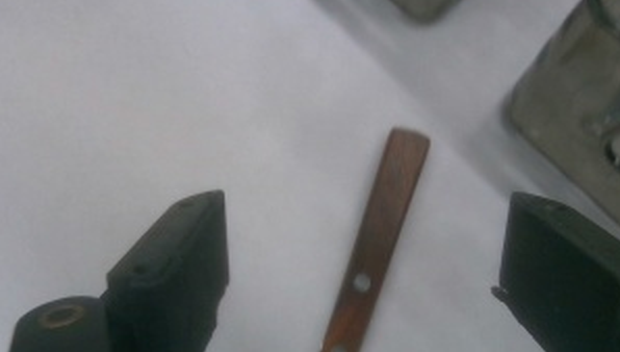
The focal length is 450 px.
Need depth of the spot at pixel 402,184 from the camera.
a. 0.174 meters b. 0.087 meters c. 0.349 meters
a. 0.174 meters
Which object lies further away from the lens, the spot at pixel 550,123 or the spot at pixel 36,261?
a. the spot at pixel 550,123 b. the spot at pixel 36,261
b. the spot at pixel 36,261
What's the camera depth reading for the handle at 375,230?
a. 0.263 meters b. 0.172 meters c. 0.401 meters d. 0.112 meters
b. 0.172 meters
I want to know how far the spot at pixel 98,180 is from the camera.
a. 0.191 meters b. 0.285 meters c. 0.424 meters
a. 0.191 meters
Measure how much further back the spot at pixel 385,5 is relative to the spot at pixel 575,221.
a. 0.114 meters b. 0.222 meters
a. 0.114 meters
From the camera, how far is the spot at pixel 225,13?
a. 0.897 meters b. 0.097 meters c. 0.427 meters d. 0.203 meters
d. 0.203 meters
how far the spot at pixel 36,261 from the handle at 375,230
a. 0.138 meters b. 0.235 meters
a. 0.138 meters
